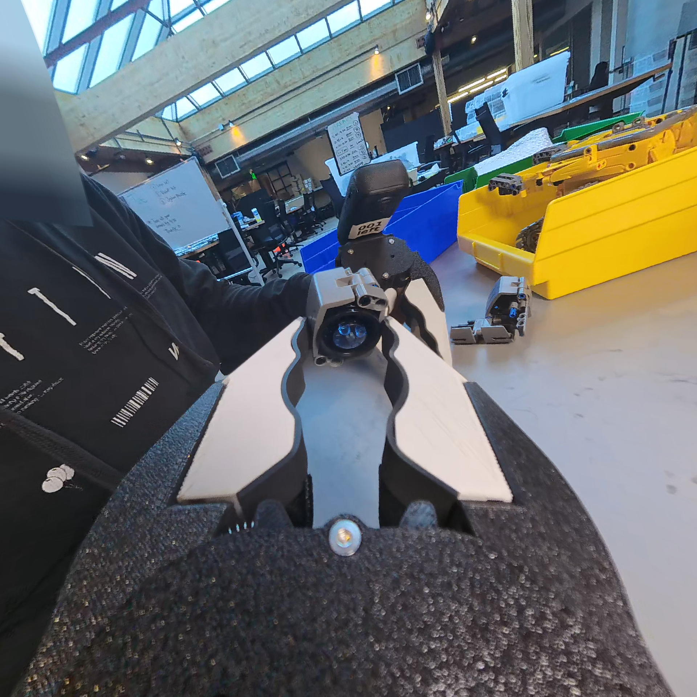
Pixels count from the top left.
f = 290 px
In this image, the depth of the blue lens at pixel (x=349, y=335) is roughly 0.14 m.
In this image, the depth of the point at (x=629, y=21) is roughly 3.93 m.
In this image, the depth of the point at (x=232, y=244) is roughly 3.30 m.
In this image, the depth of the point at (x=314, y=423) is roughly 0.28 m.
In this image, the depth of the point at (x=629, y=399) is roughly 0.19 m.
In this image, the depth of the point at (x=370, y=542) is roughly 0.05 m.
